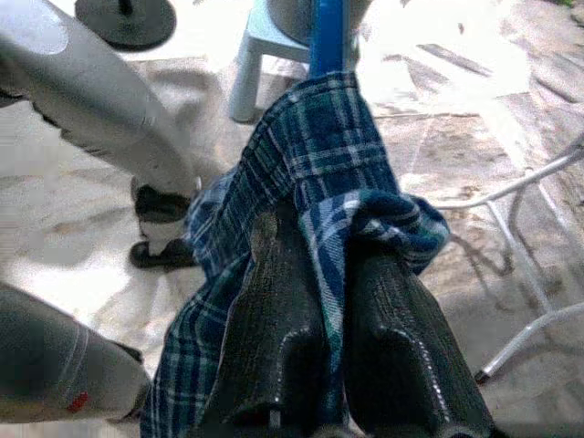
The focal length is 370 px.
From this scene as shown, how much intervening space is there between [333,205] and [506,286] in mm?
1172

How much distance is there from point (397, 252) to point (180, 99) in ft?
3.643

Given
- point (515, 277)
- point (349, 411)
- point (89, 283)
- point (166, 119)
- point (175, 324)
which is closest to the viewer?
point (349, 411)

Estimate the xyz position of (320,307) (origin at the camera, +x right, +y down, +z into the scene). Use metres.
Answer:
(0.005, 0.015, 0.061)

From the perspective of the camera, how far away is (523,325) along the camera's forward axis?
3.306 feet

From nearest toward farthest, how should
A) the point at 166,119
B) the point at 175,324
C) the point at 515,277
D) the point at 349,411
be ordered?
the point at 349,411 < the point at 175,324 < the point at 166,119 < the point at 515,277

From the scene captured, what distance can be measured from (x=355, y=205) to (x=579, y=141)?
40.83 inches

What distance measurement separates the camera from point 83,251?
2.740 feet

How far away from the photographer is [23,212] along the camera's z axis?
85.2 cm

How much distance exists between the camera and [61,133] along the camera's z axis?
0.341 meters

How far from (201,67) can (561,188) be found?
129.6 cm

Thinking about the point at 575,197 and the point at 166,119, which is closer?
the point at 166,119

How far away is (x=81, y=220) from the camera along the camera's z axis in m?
0.865

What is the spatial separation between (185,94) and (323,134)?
109.3 cm

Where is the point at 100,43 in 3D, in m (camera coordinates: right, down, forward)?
(-0.163, -0.147, 0.315)

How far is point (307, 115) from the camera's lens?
9.4 centimetres

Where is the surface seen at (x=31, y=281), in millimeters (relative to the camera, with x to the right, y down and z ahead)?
(-555, 143, 788)

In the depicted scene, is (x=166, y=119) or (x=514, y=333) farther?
(x=514, y=333)

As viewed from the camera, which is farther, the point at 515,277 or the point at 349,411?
the point at 515,277

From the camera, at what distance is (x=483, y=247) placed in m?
1.093

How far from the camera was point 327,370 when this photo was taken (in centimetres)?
6.0

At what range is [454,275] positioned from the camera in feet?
3.370

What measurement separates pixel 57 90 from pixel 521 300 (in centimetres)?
117.8
